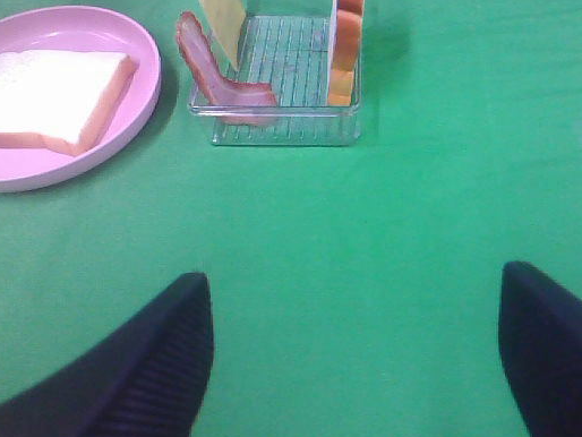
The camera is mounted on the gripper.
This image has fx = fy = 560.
**Where does the bread slice at <52, 100> sit laterally compared with the fingertips?
1. left 23.5 centimetres 2. right 23.5 centimetres**
1

**What is the forward (approach-axis) distance from the jaw tips to the bread slice at <52, 100>?
1. 35.7 centimetres 2. 17.3 centimetres 3. 12.0 centimetres 4. 24.9 centimetres**
1

